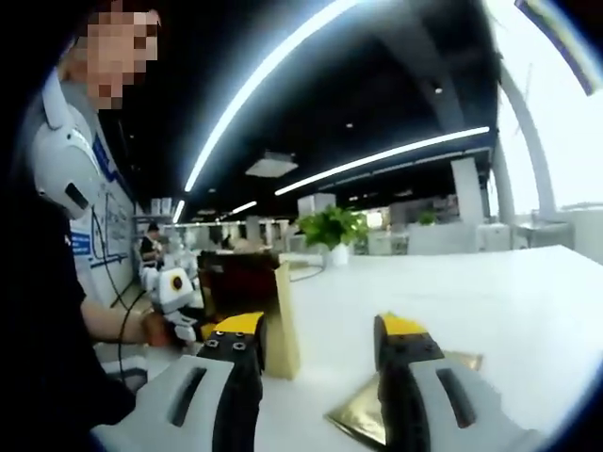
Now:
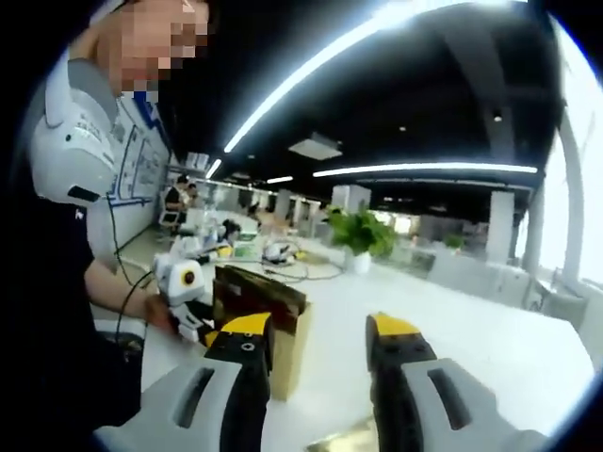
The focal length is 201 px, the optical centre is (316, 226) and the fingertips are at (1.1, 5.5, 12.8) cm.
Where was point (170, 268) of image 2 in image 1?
[158, 278]
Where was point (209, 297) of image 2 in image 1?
[199, 301]
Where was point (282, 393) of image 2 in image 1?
[286, 373]
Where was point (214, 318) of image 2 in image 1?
[207, 316]
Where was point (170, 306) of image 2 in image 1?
[164, 314]
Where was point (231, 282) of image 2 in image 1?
[214, 264]
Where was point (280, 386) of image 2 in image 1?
[281, 368]
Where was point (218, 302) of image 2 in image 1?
[206, 291]
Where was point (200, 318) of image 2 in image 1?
[194, 317]
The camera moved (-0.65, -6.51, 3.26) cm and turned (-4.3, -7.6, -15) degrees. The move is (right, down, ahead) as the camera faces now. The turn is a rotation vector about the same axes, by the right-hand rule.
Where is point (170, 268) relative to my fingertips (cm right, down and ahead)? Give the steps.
In image 1: (158, 278)
Lens distortion: too large to triangulate
Depth by eye ≈ 24.0 cm
Right of the camera ≈ -22.4 cm
Down from the camera ≈ 6.5 cm
From the fingertips = (right, down, depth) - fingertips = (-22.4, 6.5, 24.0) - (1.1, 5.5, 12.8) = (-23.5, 1.0, 11.2) cm
Between the fingers? no
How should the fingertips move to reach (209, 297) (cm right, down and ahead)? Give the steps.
In image 1: (199, 301)
Lens distortion: too large to triangulate
Depth by eye ≈ 29.5 cm
Right of the camera ≈ -18.6 cm
Down from the camera ≈ 12.3 cm
From the fingertips = (right, down, depth) - fingertips = (-18.6, 12.3, 29.5) - (1.1, 5.5, 12.8) = (-19.7, 6.8, 16.7) cm
Between the fingers? no
